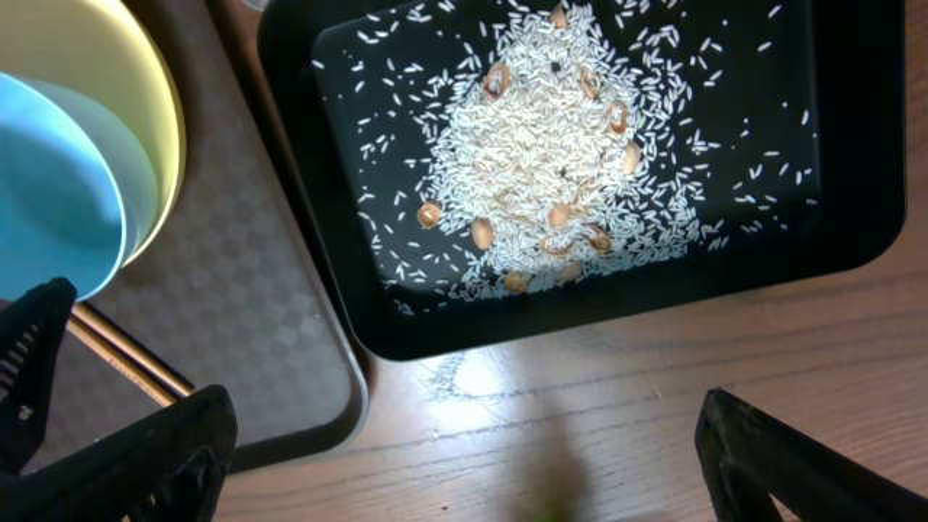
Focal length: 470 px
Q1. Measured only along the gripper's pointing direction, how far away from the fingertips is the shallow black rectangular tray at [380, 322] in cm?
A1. 16.2 centimetres.

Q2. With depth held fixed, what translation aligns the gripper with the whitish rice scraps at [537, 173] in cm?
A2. Right by 4.0 centimetres, up by 0.9 centimetres.

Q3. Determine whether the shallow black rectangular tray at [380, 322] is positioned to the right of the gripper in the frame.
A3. No.

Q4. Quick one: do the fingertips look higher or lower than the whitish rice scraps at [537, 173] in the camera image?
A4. Lower.

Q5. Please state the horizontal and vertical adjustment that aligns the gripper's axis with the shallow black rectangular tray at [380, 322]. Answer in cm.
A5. Left by 4.7 centimetres, down by 7.7 centimetres.

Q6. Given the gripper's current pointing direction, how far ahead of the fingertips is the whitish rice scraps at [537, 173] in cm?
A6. 17.3 centimetres.

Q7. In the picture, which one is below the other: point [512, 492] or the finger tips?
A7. Point [512, 492].

